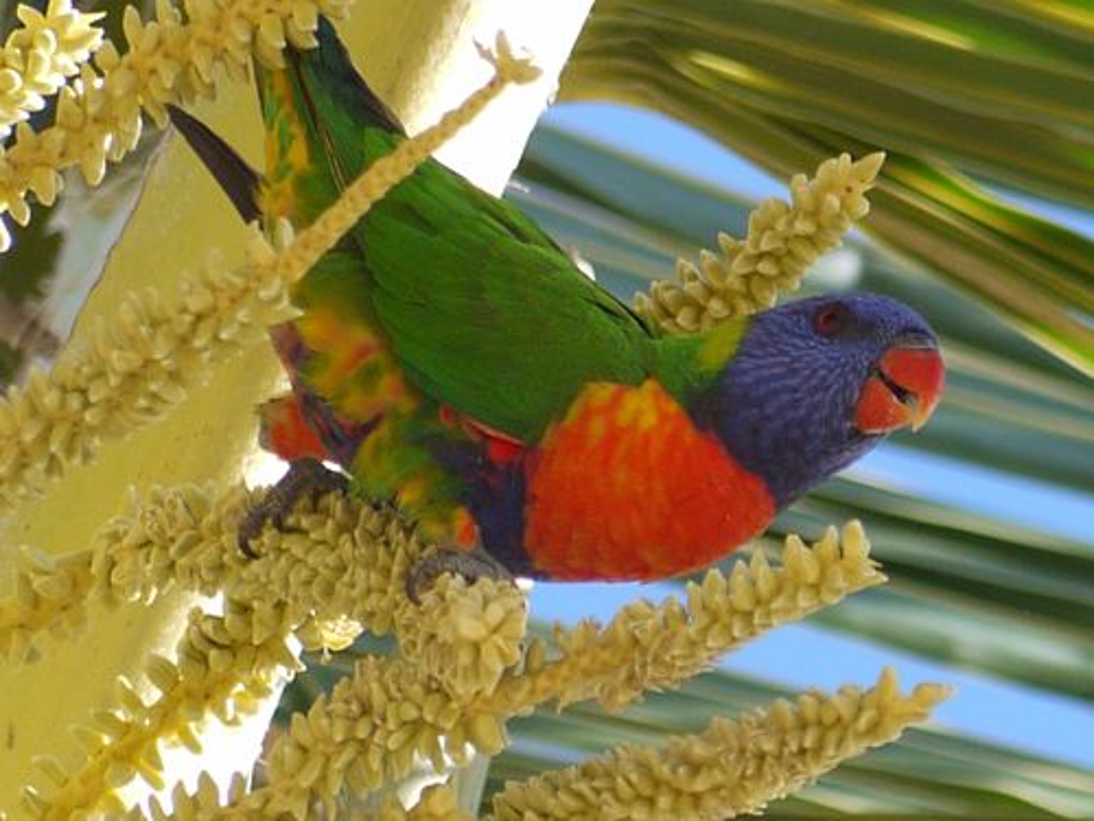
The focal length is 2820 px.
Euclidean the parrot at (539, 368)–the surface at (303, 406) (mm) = 72
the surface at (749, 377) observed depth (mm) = 811
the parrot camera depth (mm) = 776
